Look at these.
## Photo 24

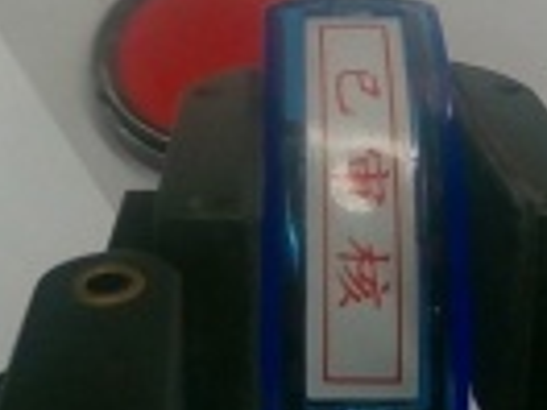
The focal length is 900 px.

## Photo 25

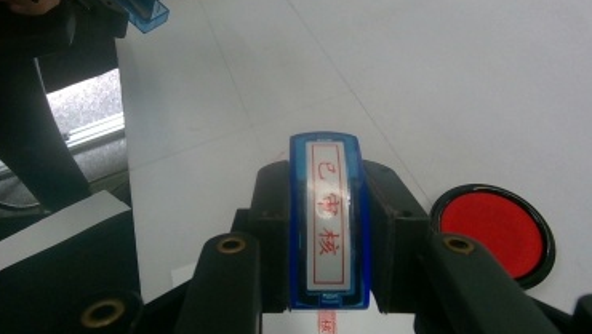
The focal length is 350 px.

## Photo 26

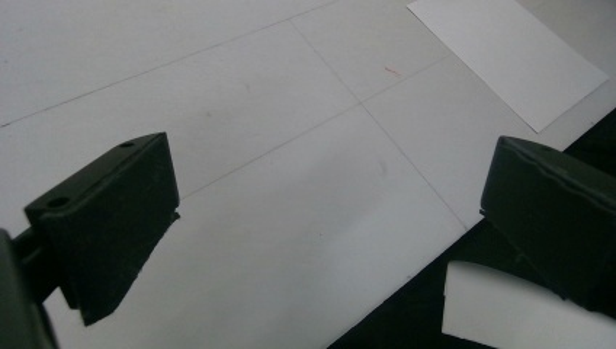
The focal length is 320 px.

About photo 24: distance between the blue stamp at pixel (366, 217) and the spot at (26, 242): 6 inches
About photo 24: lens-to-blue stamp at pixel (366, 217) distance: 3 inches
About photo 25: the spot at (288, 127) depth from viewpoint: 11 inches
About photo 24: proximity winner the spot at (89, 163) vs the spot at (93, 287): the spot at (93, 287)
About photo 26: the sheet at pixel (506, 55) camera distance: 10 inches
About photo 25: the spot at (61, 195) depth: 18 inches
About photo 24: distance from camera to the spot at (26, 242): 9 inches
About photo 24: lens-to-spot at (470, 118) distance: 4 inches
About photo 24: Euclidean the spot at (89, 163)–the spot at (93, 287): 7 inches
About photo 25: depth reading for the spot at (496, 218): 8 inches
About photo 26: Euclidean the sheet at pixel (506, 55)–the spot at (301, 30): 7 inches
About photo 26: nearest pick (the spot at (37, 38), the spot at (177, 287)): the spot at (177, 287)
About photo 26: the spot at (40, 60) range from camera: 8 inches
